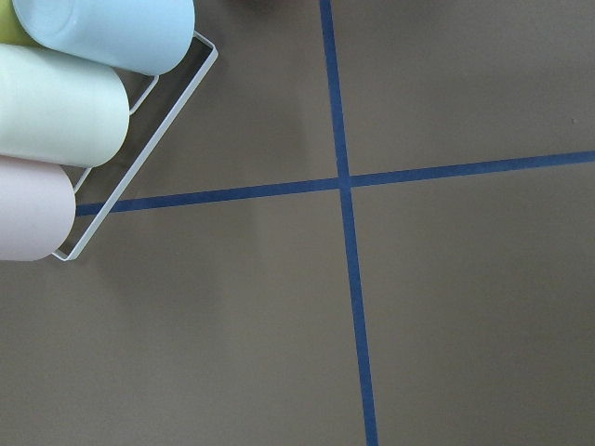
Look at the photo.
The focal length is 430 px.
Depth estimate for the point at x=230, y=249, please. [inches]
15.0
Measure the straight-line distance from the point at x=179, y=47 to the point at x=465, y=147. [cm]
24.8
